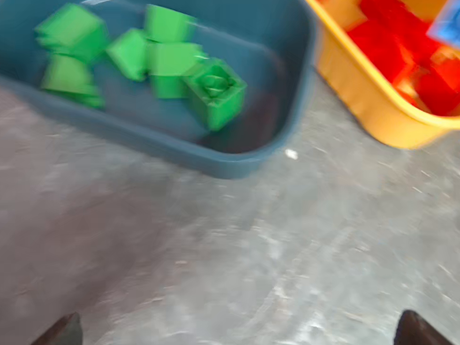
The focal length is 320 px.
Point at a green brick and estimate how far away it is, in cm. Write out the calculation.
Position in the image: (214, 85)
Edges: (193, 67), (235, 116)
Size in pixels = sqrt((235 - 193)^2 + (116 - 67)^2) = 65 px
Actual size: about 5.1 cm
Distance = focal length * actual size / size in pixels = 320 * 5.1 / 65 = 25.1 cm
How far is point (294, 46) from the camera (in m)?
0.286
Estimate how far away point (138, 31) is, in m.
0.277
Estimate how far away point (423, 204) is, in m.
0.272
